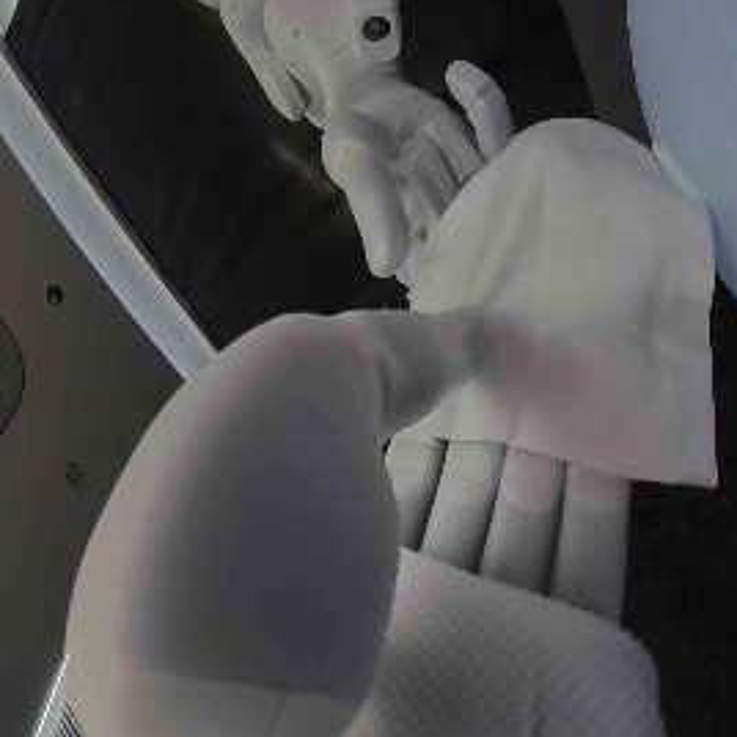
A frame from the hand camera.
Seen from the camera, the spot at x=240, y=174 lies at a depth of 114.3 cm.
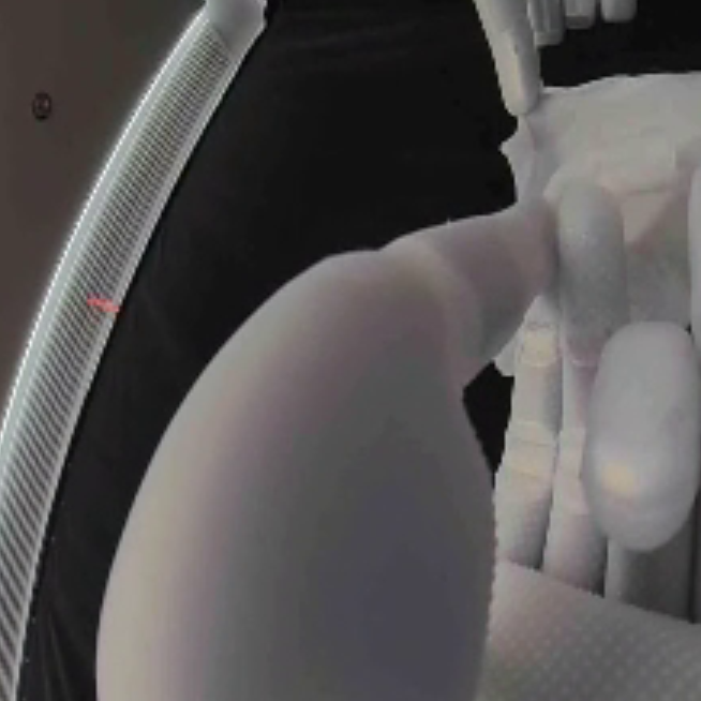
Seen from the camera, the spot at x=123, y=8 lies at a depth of 105.9 cm.
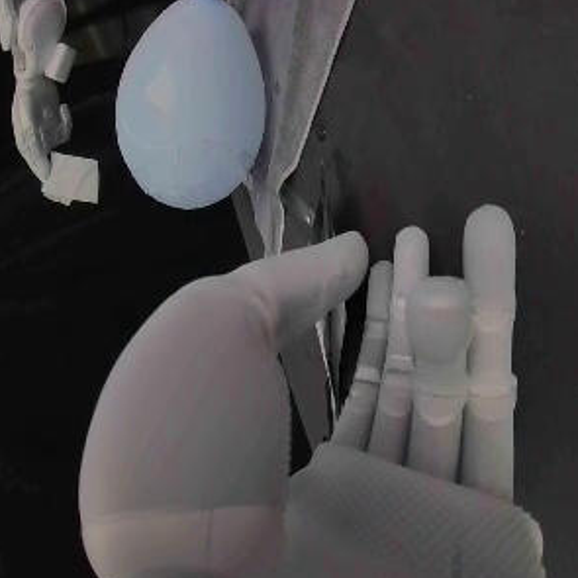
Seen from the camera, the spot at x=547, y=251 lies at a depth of 7.6 cm.
